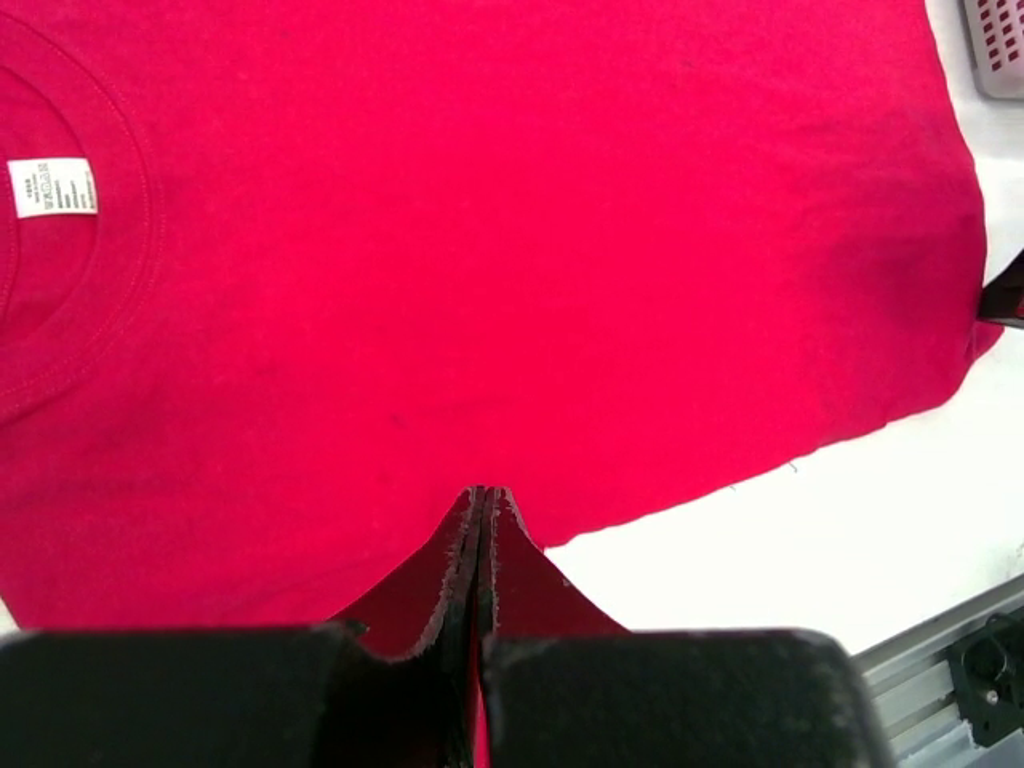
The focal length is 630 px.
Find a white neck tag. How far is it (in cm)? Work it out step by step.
Pixel: (52, 186)
Edge pixels: (51, 159), (55, 214)
Size in the image = sqrt((55 - 51)^2 + (214 - 159)^2) = 55 px
Actual size ≈ 2.3 cm
Distance from the camera = focal length * actual size / size in the image = 630 * 2.3 / 55 = 26.3 cm
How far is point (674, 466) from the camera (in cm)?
36.0
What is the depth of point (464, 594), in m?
0.085
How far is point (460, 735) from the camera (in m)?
0.060
